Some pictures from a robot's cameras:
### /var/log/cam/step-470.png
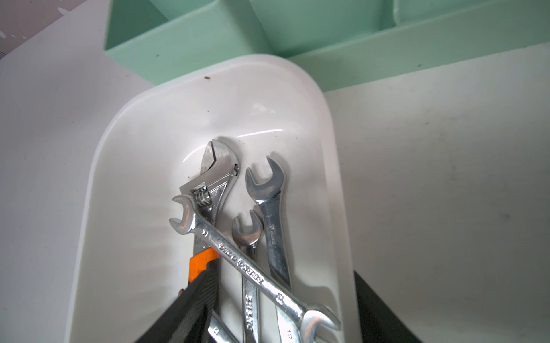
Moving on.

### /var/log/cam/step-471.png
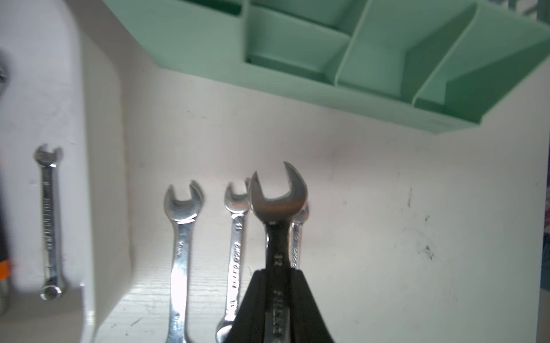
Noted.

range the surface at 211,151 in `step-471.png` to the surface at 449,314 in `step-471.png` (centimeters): 34.0
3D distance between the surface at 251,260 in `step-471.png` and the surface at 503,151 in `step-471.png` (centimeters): 35.2
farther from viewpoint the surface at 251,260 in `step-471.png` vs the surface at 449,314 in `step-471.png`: surface at 449,314 in `step-471.png`
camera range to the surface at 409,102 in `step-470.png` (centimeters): 13.1
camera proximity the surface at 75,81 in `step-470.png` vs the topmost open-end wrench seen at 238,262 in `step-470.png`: topmost open-end wrench seen at 238,262 in `step-470.png`
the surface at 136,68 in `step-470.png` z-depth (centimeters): 12.7
